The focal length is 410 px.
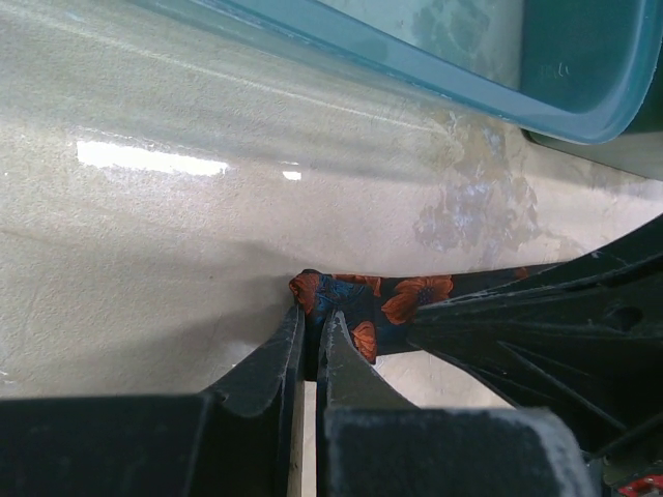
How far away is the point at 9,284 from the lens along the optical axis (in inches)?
4.62

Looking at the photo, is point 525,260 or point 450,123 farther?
point 525,260

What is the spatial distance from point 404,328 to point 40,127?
15.6cm

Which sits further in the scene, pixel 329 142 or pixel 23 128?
pixel 329 142

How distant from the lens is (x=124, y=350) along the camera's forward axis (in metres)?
0.136

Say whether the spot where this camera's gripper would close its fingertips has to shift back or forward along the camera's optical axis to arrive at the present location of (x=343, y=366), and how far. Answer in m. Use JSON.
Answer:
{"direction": "back", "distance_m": 0.058}

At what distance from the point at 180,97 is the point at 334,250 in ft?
0.288

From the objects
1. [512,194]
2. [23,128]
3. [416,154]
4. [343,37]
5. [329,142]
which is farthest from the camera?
[512,194]

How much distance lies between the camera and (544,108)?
0.143 meters

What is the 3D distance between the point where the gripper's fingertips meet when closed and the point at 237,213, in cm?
5.1

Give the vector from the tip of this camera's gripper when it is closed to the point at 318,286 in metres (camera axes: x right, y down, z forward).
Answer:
(0.001, -0.013, -0.011)

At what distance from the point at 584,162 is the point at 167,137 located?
0.325 meters

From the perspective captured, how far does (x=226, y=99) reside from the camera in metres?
0.152

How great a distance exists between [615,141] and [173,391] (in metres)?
0.279

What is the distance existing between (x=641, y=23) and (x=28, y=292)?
27.3 centimetres

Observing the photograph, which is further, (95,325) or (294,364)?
(95,325)

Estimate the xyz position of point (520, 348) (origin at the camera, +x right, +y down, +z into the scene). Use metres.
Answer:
(0.066, 0.035, 0.145)

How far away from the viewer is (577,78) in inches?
8.76

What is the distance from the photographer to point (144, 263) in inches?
5.46

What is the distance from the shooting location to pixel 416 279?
20.6 centimetres

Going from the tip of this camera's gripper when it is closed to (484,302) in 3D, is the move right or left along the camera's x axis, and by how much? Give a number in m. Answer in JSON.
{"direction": "right", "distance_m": 0.063}

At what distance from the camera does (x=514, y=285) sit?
0.149 m

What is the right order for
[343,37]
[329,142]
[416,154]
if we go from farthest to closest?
[416,154] → [329,142] → [343,37]

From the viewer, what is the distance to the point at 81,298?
128 mm

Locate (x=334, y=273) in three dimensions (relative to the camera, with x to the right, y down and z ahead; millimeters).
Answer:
(-2, 10, 187)

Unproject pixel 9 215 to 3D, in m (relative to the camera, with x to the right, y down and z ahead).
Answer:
(-0.096, -0.011, 0.116)

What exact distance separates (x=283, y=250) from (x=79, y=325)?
0.077m
